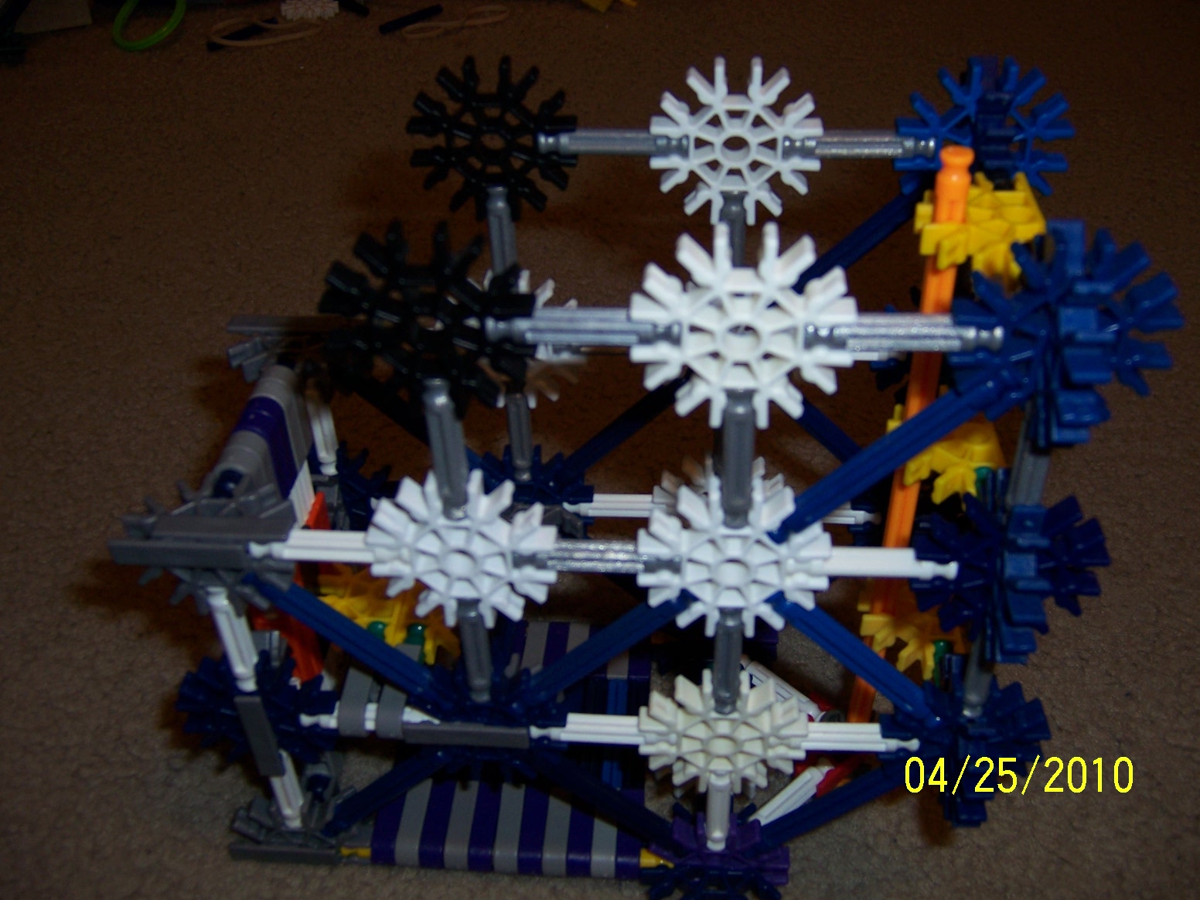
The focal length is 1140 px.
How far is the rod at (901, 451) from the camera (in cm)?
20.8
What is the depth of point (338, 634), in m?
0.247
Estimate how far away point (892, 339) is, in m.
0.185
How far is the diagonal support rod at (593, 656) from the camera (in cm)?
24.6
